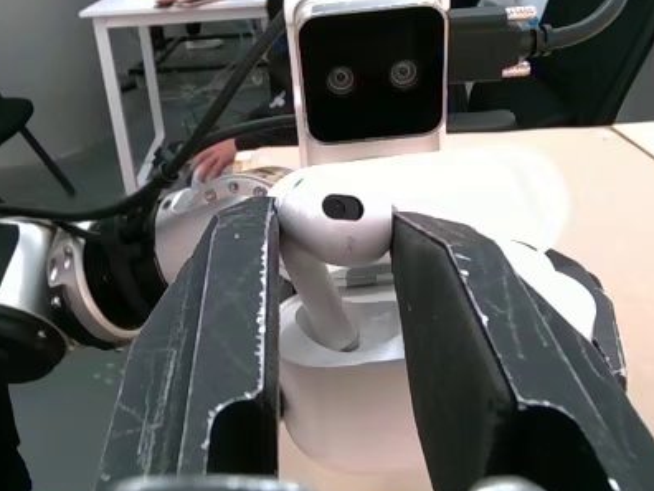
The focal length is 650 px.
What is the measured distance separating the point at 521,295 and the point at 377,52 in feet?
0.37

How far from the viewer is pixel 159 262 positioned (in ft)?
0.91

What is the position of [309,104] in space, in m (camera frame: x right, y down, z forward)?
(-0.005, -0.039, 0.179)

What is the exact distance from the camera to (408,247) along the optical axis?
91 mm

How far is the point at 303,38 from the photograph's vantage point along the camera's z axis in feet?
0.55

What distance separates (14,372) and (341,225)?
263 millimetres

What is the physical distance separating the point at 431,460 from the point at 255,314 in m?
0.03

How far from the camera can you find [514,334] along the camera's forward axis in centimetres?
6.6

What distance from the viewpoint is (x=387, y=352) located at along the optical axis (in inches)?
4.94

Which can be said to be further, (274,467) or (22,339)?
(22,339)

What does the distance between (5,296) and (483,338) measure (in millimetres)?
274

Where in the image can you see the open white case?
(342, 400)

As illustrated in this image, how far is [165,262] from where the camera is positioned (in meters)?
0.28

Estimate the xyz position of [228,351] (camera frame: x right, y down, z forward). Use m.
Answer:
(-0.009, 0.010, 0.062)

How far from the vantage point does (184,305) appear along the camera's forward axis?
6.8 cm

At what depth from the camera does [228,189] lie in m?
0.27

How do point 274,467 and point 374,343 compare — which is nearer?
point 274,467

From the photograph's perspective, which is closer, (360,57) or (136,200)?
(360,57)
